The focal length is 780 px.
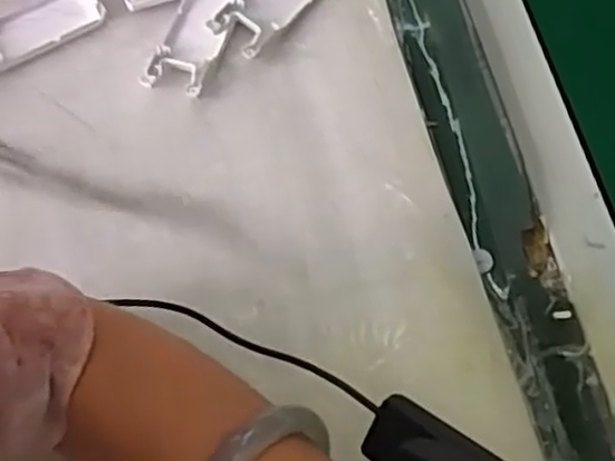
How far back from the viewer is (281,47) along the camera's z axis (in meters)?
0.513

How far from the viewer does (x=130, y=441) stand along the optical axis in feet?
1.055

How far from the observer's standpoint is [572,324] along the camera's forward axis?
42.3 cm

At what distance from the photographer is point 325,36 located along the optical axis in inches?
20.48

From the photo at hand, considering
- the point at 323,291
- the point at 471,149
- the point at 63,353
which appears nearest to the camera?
the point at 63,353

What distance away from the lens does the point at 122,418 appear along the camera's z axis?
32.4 cm

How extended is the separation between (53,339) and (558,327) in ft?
0.862

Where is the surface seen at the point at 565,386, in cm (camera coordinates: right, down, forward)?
(13.8, 8.4, 40.8)

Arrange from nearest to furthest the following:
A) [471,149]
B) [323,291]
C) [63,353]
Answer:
[63,353]
[323,291]
[471,149]

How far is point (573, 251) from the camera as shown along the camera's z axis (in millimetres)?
453

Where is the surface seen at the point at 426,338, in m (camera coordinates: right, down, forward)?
(0.063, 0.057, 0.408)

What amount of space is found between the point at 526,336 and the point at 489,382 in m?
0.042

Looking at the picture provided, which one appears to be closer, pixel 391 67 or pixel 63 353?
pixel 63 353

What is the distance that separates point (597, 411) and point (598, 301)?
65 mm

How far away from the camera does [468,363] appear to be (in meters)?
0.400

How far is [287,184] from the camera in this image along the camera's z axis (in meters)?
0.475

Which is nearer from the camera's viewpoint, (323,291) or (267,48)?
(323,291)

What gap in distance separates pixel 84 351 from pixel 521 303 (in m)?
0.236

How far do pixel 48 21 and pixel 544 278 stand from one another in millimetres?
354

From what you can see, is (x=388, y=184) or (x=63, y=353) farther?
(x=388, y=184)

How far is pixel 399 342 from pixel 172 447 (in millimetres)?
139

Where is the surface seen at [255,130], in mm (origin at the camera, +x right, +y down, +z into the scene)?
(-33, -63, 496)

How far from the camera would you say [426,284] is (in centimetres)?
43.0
